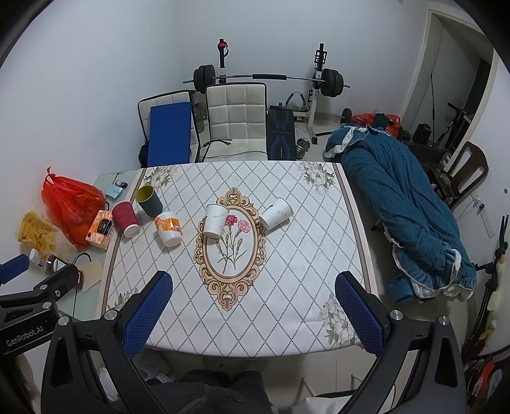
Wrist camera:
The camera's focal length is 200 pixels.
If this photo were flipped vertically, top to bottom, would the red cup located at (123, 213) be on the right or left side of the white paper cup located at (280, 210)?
left

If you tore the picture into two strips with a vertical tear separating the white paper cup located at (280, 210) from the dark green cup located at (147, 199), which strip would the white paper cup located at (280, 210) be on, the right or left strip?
right

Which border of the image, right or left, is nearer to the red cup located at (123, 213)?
left

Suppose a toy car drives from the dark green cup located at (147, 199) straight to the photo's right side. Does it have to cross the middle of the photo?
yes

